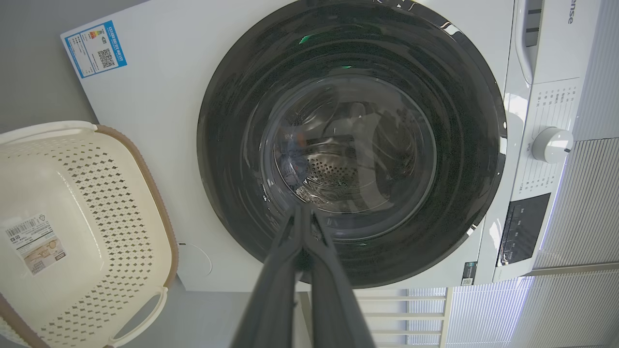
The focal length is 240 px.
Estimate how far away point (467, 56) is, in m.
0.268
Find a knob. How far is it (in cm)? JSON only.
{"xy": [551, 144], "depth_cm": 32.2}
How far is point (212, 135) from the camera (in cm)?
35.2
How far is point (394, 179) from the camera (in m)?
0.398
